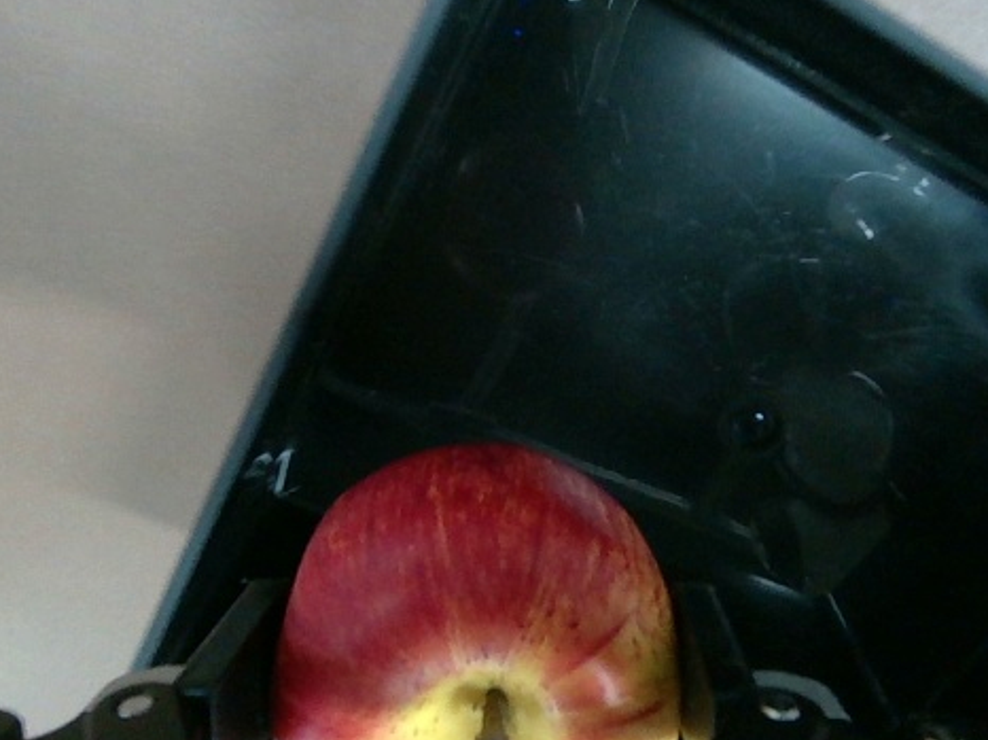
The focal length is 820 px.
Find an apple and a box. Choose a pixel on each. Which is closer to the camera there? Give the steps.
Apple: at (478, 645), depth ≈ 13.0 cm
Box: at (738, 302), depth ≈ 27.7 cm
Depths: 13.0 < 27.7
Closer: apple
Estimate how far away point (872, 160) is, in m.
0.258
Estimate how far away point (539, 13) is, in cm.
24.0
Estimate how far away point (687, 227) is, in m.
0.266
